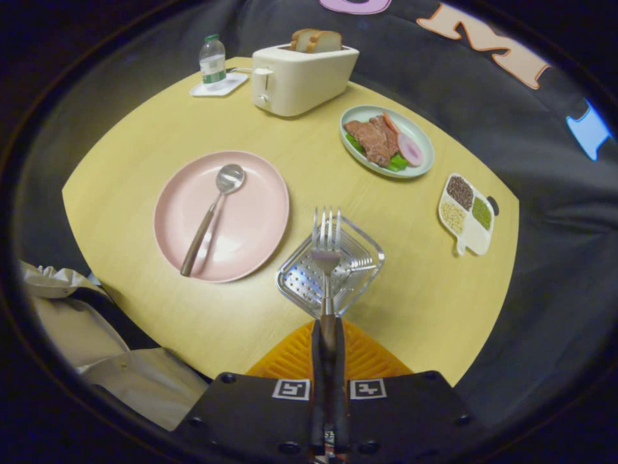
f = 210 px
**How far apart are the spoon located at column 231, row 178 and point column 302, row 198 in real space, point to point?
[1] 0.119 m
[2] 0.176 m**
[1] 0.119 m

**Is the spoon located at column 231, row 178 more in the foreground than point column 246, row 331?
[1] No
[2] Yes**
[1] No

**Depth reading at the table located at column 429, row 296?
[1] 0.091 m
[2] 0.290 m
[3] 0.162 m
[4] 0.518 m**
[2] 0.290 m

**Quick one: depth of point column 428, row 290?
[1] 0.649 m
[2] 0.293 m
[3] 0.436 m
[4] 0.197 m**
[2] 0.293 m

